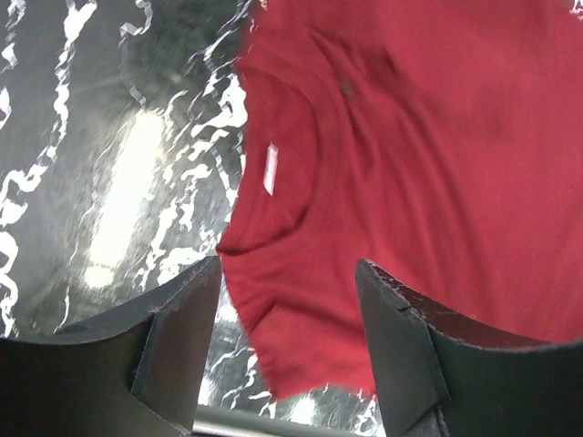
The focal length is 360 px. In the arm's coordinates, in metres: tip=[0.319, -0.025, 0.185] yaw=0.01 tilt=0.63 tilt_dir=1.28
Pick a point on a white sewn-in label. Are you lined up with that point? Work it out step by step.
White sewn-in label: pixel (271, 150)
Spot straight below the gripper: (249, 193)
Offset right in the picture ~ 0.019 m
Offset up in the picture ~ 0.037 m
Picture right, in the arm's axes = (cos(yaw), sin(yaw)) = (cos(0.01), sin(0.01)) = (1.000, 0.010)
Picture up, in the arm's axes = (-sin(yaw), cos(yaw)) = (-0.010, 1.000)
Move = offset right * picture right + offset up * picture up = 0.019 * (1.000, 0.010) + 0.037 * (-0.010, 1.000) = (0.019, 0.037) m
New position = tip + move = (0.319, -0.025) + (0.019, 0.037) = (0.338, 0.012) m
Length of the move = sqrt(0.019**2 + 0.037**2) = 0.042 m
Lined up (within 0.02 m)? 0.042 >= 0.02, so no
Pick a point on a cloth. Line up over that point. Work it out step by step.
Cloth: pixel (417, 123)
Spot straight below the gripper: (249, 193)
Offset right in the picture ~ 0.134 m
Offset up in the picture ~ 0.061 m
Picture right, in the arm's axes = (cos(yaw), sin(yaw)) = (cos(0.01), sin(0.01)) = (1.000, 0.010)
Picture up, in the arm's axes = (-sin(yaw), cos(yaw)) = (-0.010, 1.000)
Move = offset right * picture right + offset up * picture up = 0.134 * (1.000, 0.010) + 0.061 * (-0.010, 1.000) = (0.133, 0.062) m
New position = tip + move = (0.319, -0.025) + (0.133, 0.062) = (0.452, 0.037) m
Length of the move = sqrt(0.133**2 + 0.062**2) = 0.147 m
Lined up before moving (within 0.02 m)? 0.147 >= 0.02, so no
